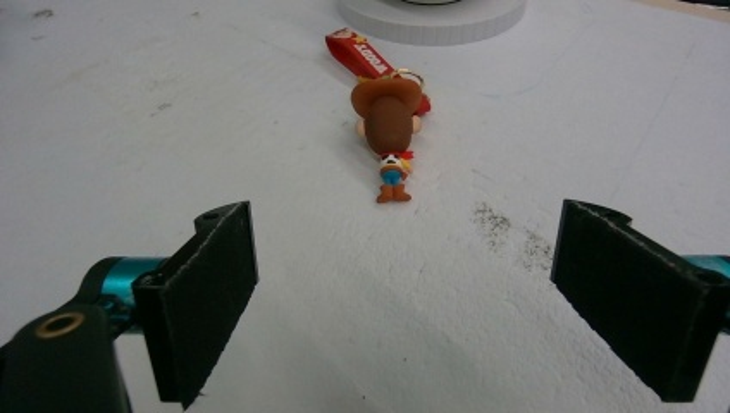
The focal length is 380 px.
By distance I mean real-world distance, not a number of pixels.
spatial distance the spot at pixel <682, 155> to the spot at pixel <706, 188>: 2.4 centimeters
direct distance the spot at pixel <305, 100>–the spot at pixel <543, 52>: 18.1 centimeters
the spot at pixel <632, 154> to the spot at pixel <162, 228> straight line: 25.3 centimeters
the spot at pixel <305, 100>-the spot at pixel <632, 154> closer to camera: the spot at pixel <632, 154>
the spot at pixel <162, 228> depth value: 18.5 centimeters
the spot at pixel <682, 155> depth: 20.3 centimeters
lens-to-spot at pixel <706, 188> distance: 18.8 centimeters
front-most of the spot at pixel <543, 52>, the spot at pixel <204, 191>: the spot at pixel <204, 191>
